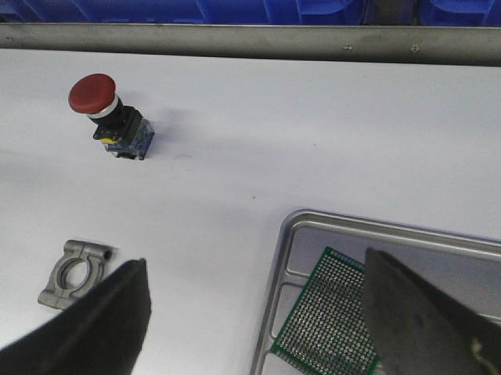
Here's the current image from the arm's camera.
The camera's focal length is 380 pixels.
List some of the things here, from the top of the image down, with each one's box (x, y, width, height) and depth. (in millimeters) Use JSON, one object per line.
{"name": "bottle with red cap", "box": [68, 73, 86, 87], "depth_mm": 325}
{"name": "gray metal tray", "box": [250, 210, 251, 165], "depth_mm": 250}
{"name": "gray metal clamp", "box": [38, 240, 75, 69], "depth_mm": 291}
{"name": "green mesh pad", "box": [271, 248, 107, 127], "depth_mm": 250}

